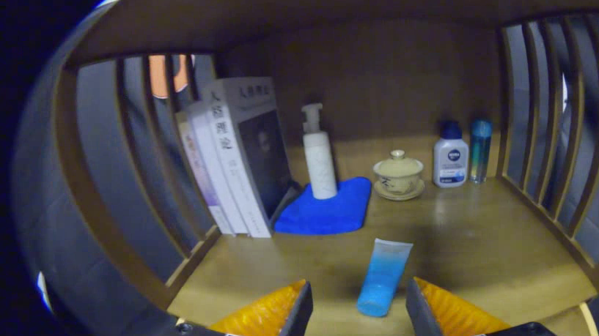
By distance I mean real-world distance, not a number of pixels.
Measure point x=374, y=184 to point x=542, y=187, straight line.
0.296m
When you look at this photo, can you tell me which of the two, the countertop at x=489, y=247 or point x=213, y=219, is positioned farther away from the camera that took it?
Point x=213, y=219
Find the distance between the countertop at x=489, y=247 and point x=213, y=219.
0.403m
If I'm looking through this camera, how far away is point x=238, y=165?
0.312m
